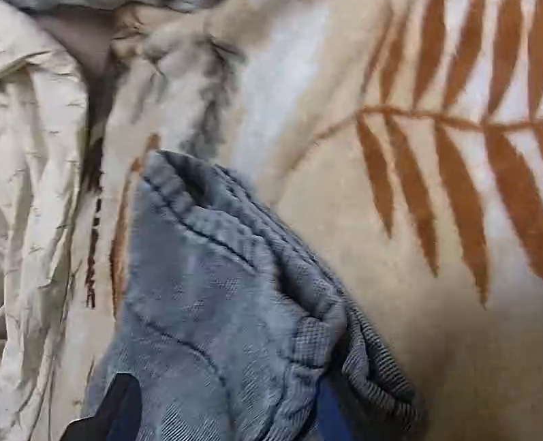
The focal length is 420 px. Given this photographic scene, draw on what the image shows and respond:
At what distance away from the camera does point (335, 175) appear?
16.5 cm

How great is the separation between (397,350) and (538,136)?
7.7 cm

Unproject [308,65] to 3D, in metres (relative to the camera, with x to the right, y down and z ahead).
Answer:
(0.020, -0.078, 0.200)

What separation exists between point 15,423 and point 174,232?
0.615 m

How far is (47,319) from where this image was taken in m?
0.491

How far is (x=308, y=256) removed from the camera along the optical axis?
0.509 feet

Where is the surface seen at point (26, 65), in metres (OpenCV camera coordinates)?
(-0.308, -0.213, 0.452)

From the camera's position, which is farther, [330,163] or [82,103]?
[82,103]

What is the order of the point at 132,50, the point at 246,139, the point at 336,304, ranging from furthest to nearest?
the point at 132,50 > the point at 246,139 > the point at 336,304

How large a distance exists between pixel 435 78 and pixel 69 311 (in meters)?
0.477

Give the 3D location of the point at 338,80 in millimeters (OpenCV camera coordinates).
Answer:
(30, -63, 178)

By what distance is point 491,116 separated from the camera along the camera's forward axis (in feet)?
0.378

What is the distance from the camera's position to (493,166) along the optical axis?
0.111m

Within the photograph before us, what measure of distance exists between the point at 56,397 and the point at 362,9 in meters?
0.530

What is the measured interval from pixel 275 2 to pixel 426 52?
11.9 cm

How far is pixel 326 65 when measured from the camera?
7.42 inches

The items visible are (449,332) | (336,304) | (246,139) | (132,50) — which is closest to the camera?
(449,332)

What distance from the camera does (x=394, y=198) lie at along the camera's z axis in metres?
0.140

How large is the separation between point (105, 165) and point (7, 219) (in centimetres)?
24.0

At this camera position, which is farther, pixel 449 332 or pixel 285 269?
pixel 285 269

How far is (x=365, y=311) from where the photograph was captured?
138 mm

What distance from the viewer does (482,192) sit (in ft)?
0.368

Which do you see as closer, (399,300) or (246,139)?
(399,300)
